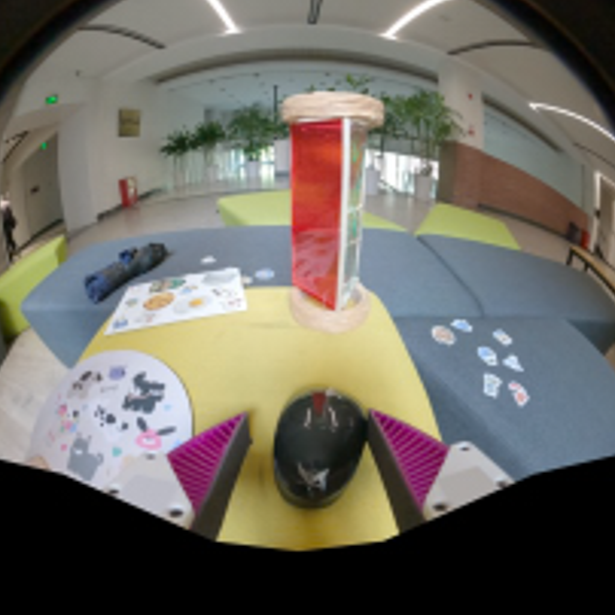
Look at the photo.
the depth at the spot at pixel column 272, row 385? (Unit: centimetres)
roughly 24.2 centimetres
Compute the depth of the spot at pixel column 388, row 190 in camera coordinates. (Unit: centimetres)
roughly 436.6 centimetres
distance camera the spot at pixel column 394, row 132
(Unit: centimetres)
roughly 321.2 centimetres
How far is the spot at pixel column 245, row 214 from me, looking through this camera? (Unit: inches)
roughly 37.8 inches
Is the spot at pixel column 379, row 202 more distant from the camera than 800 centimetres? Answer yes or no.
no
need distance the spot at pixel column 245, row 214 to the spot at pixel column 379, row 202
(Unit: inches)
roughly 112.3 inches
